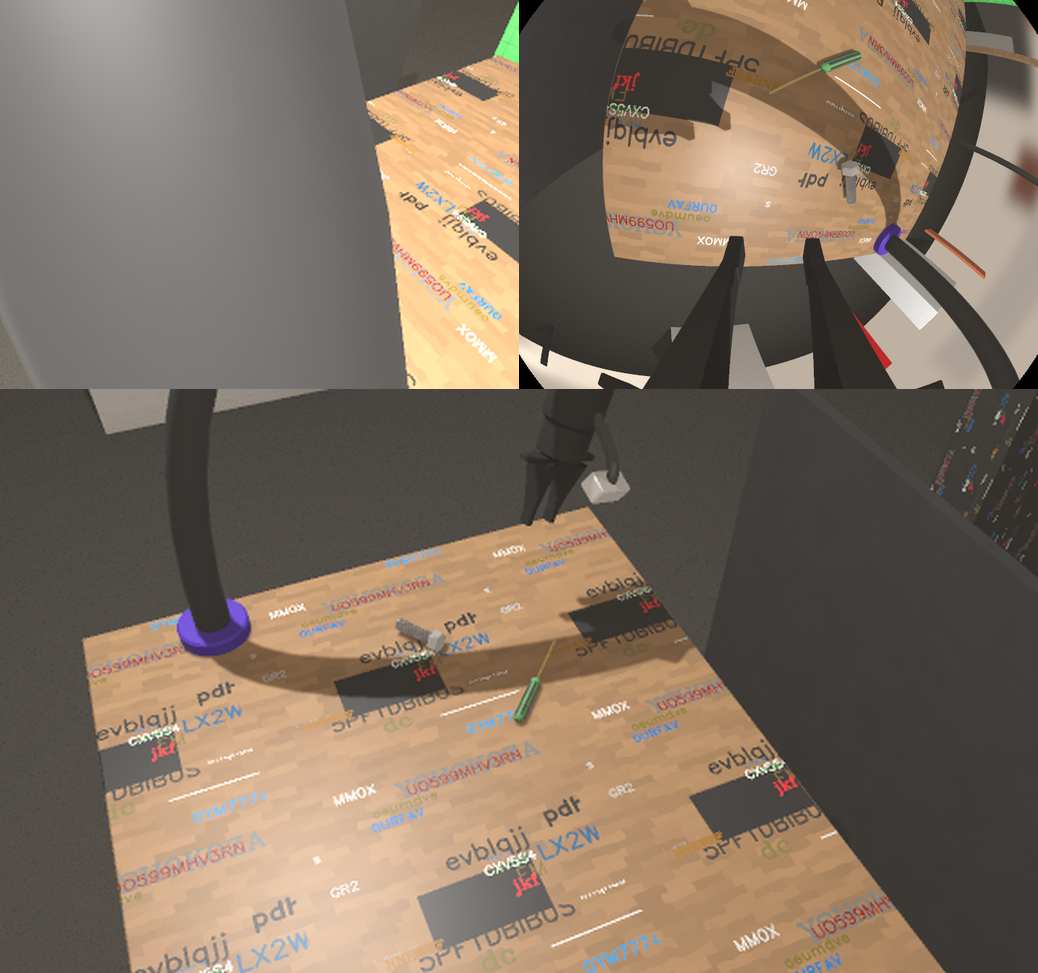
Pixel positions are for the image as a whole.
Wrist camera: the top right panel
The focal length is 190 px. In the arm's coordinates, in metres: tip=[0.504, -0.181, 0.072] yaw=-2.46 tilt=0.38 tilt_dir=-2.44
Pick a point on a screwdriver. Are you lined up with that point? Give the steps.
Screwdriver: pixel (828, 66)
Spot straight below the gripper: (733, 169)
Gap right in the picture ~ 0.106 m
Gap up in the picture ~ 0.123 m
Picture right, in the arm's axes = (cos(yaw), sin(yaw)) = (cos(-2.46), sin(-2.46)) = (-0.777, -0.630)
Picture up, in the arm's axes = (-sin(yaw), cos(yaw)) = (0.630, -0.777)
Move = gap right * picture right + gap up * picture up = 0.106 * (-0.777, -0.630) + 0.123 * (0.630, -0.777) = (-0.005, -0.162) m
Target = tip + move = (0.504, -0.181) + (-0.005, -0.162) = (0.499, -0.343) m
Distance to move = sqrt((-0.005)**2 + (-0.162)**2) = 0.162 m
Lined up (within 0.02 m)? 0.162 >= 0.02, so no
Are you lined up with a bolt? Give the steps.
Bolt: pixel (850, 173)
Spot straight below the gripper: (733, 169)
Gap right in the picture ~ 0.152 m
Gap up in the picture ~ -0.013 m
Picture right, in the arm's axes = (cos(yaw), sin(yaw)) = (cos(-2.46), sin(-2.46)) = (-0.777, -0.630)
Picture up, in the arm's axes = (-sin(yaw), cos(yaw)) = (0.630, -0.777)
Move = gap right * picture right + gap up * picture up = 0.152 * (-0.777, -0.630) + (-0.013) * (0.630, -0.777) = (-0.126, -0.086) m
Target = tip + move = (0.504, -0.181) + (-0.126, -0.086) = (0.378, -0.267) m
Distance to move = sqrt((-0.126)**2 + (-0.086)**2) = 0.153 m
Lined up (within 0.02 m)? 0.153 >= 0.02, so no
